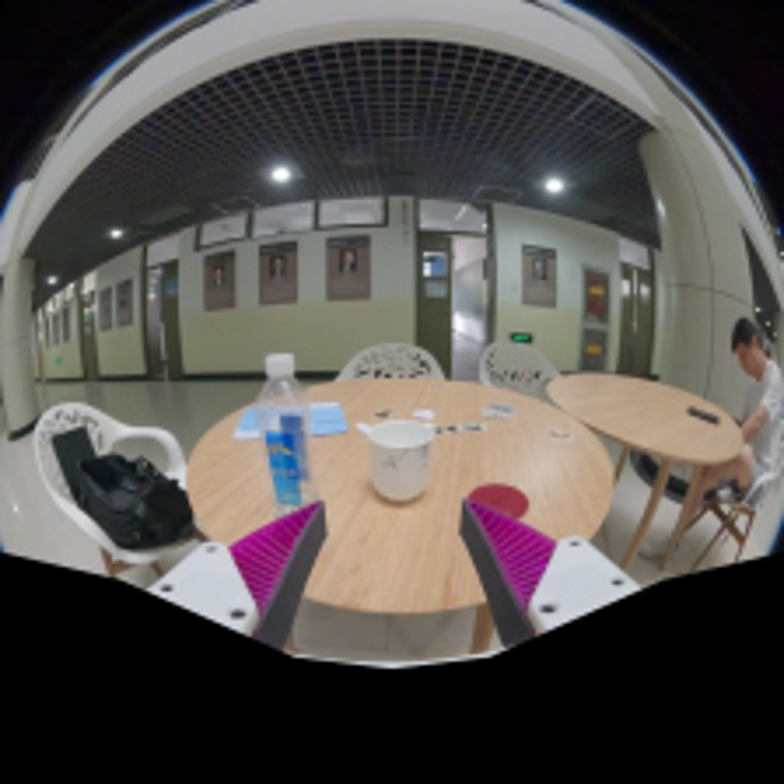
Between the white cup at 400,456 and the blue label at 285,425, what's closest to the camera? the blue label
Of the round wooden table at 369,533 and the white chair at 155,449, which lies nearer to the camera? the round wooden table
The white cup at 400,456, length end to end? 11.8 centimetres
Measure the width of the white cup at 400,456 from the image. 7.5 centimetres
